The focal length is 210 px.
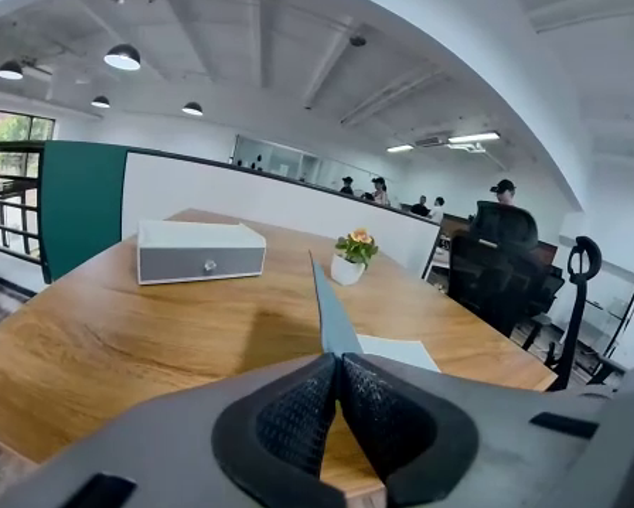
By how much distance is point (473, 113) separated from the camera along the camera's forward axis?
3.066 meters

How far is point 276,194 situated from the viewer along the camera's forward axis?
101.9 centimetres

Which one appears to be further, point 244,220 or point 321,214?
point 321,214

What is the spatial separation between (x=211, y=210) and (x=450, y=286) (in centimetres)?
132.3

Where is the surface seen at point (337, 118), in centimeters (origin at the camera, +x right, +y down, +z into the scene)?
(52.9, -384.5, 542.7)

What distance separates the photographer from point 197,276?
381 millimetres

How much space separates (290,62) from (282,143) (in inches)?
82.09

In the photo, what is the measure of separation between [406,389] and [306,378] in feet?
0.132

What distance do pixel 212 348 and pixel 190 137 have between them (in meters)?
6.222

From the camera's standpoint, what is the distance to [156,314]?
27.1 cm

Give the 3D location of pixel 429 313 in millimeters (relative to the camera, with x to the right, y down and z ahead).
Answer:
(296, 160, 512)

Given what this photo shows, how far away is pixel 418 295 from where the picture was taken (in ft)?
2.069

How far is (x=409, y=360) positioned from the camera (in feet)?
0.986

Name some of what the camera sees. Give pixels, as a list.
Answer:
- cover [329,306]

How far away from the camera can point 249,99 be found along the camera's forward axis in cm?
473.9

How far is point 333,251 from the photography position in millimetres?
866

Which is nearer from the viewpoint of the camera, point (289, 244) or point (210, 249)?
point (210, 249)

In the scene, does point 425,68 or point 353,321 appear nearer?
point 353,321
